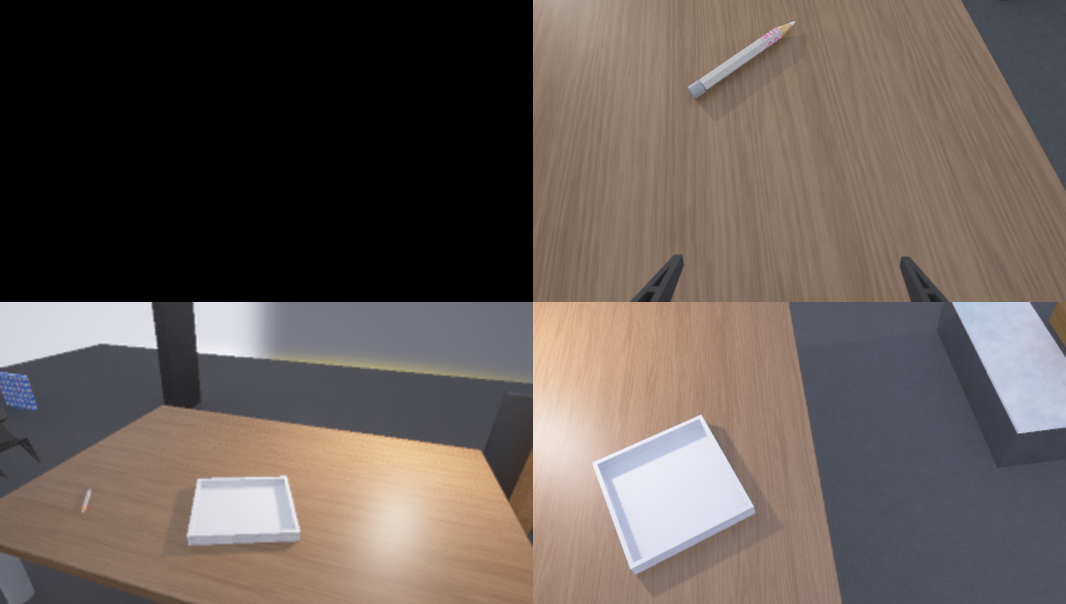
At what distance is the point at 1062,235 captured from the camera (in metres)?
0.190

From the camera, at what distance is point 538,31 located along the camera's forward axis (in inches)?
10.85

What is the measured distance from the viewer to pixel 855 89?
23.9cm

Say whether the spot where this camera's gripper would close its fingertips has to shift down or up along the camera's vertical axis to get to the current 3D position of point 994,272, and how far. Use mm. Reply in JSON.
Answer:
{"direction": "down", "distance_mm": 25}

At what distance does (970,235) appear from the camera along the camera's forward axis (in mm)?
191

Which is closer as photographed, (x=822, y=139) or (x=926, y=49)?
(x=822, y=139)

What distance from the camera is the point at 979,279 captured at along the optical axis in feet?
0.593

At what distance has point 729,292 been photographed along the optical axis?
18.2 cm

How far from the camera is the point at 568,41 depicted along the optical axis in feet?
0.883

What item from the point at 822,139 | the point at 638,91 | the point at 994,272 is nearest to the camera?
the point at 994,272

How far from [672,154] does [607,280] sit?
0.080 metres

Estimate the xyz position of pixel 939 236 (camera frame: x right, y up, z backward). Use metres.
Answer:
(0.079, -0.048, -0.192)

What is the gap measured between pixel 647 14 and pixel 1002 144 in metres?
0.284

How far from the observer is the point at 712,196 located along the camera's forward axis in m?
0.207

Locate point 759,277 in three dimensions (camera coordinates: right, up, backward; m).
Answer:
(-0.022, -0.069, -0.185)

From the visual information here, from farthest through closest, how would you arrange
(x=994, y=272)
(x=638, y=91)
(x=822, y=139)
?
(x=638, y=91), (x=822, y=139), (x=994, y=272)

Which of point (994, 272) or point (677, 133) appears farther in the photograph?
point (677, 133)

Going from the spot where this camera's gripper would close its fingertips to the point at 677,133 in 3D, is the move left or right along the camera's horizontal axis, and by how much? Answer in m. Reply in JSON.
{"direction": "left", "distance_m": 0.079}

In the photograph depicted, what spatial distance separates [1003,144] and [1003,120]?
19mm

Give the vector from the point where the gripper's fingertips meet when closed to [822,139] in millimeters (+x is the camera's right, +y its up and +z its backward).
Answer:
(18, 47, -100)

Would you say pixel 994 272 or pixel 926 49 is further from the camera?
pixel 926 49

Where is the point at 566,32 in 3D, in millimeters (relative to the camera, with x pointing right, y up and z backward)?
(-188, 96, -274)

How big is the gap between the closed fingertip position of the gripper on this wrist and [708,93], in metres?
0.157

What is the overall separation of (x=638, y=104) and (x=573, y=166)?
0.189 feet

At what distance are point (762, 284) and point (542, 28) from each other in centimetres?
27.3

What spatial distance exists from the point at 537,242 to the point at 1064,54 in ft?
4.595

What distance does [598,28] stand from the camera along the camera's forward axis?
0.275m
